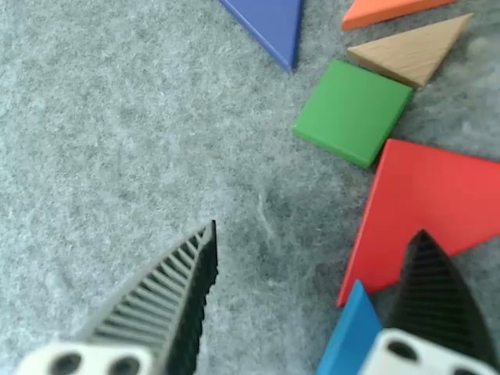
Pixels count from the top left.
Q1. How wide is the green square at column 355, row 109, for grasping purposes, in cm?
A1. Around 3.4 centimeters

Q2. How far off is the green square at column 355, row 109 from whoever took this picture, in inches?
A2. Around 5.5 inches

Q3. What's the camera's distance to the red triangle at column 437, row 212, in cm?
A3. Around 12.7 centimeters

